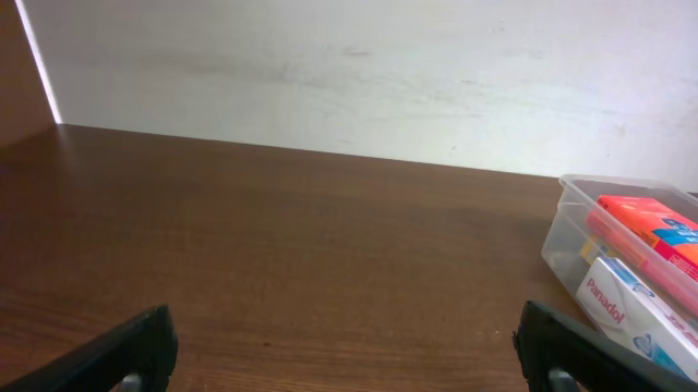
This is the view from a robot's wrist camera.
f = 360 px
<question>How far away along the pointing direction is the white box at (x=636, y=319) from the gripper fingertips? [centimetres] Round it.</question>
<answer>roughly 15 cm</answer>
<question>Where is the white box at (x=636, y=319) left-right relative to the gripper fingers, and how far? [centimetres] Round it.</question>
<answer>24 cm to the right</answer>
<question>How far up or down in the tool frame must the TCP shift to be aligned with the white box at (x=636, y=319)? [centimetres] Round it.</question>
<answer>15 cm down</answer>
